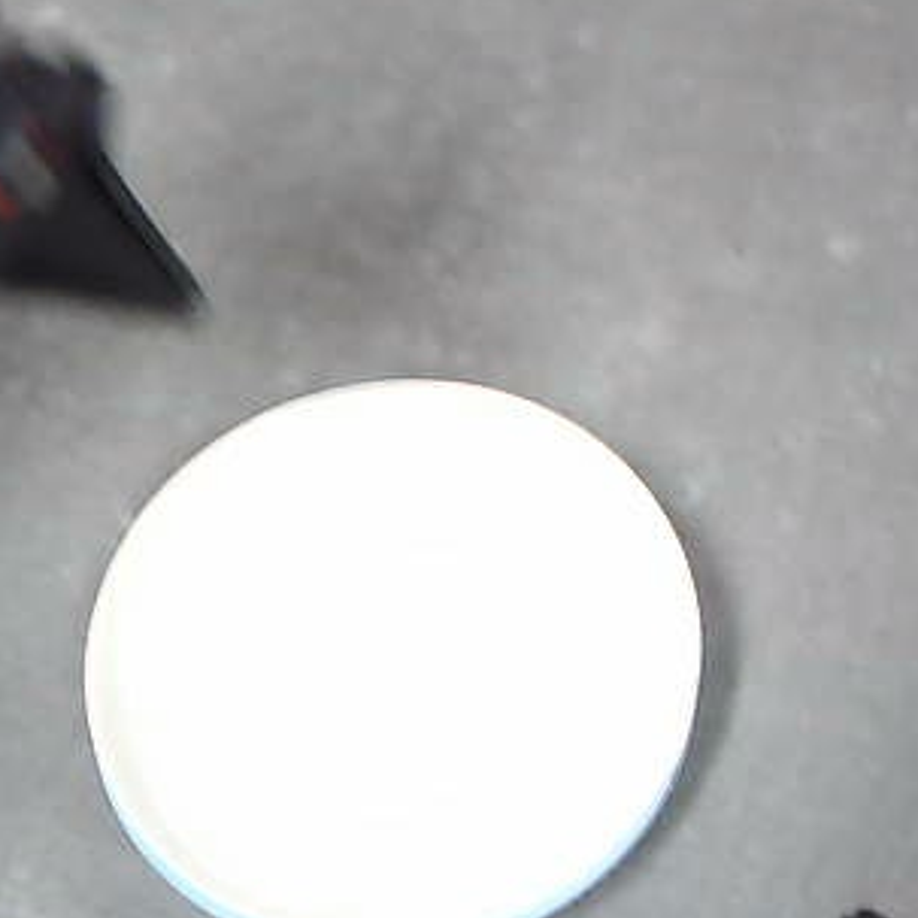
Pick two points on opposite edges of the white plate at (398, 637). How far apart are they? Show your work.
Real size ≈ 20.6 cm
Edge pixels: (86, 669), (698, 669)
Apparent size = 698 − 86 = 612 px
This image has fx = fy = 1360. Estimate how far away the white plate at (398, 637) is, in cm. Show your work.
Distance = focal length × real size / apparent size = 1360 × 20.6 / 612 = 45.8 cm
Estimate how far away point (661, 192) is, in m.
0.58
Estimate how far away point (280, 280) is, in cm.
57.9
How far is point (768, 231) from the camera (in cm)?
56.5
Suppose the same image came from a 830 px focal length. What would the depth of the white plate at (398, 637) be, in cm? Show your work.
Distance = focal length × real size / apparent size = 830 × 20.6 / 612 = 27.9 cm
